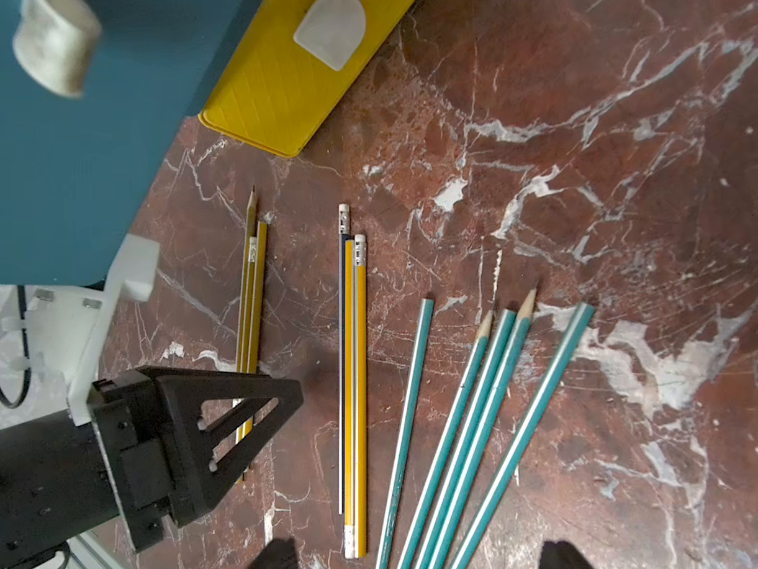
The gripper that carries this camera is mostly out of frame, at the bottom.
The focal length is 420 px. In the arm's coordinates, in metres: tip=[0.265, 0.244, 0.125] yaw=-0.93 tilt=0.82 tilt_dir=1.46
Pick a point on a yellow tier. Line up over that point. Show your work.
Yellow tier: at (300, 66)
Where the gripper would land: (581, 451)
Offset right in the picture ≈ -0.149 m
Offset up in the picture ≈ 0.201 m
Picture right, in the arm's axes = (cos(yaw), sin(yaw)) = (cos(-0.93), sin(-0.93)) = (0.598, -0.802)
Picture up, in the arm's axes = (-sin(yaw), cos(yaw)) = (0.802, 0.598)
Move = offset right × picture right + offset up × picture up = -0.149 × (0.598, -0.802) + 0.201 × (0.802, 0.598) = (0.072, 0.240) m
Target = tip + move = (0.265, 0.244) + (0.072, 0.240) = (0.337, 0.484) m
Length of the move = √(0.072² + 0.240²) = 0.251 m
Lined up before moving (within 0.02 m)? 0.251 ≥ 0.02, so no
